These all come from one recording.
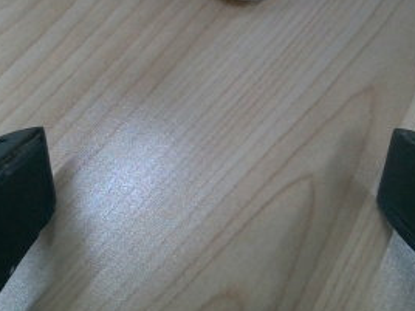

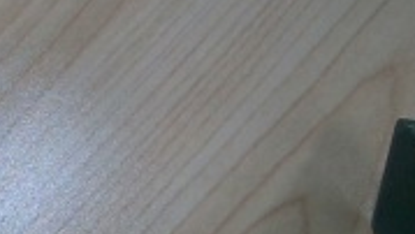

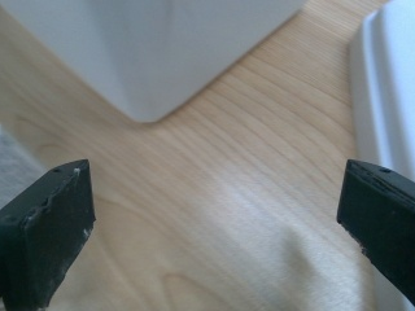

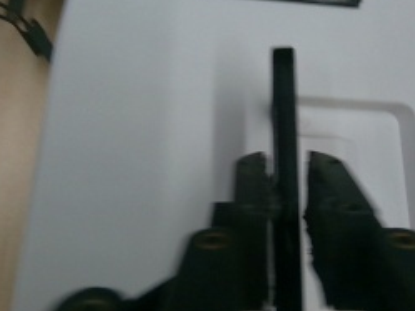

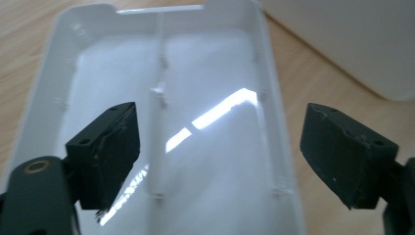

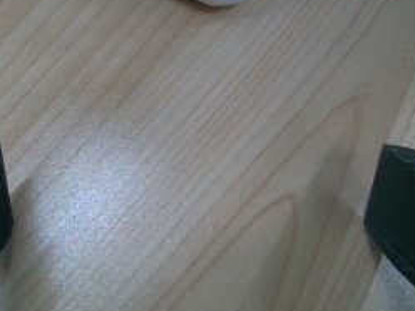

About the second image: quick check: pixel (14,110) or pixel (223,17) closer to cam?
Pixel (14,110)
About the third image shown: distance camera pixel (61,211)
About 3 inches
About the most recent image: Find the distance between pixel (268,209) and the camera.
About 4 inches
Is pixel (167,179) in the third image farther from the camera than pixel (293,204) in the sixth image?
Yes
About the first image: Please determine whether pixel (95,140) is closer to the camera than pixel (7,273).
No
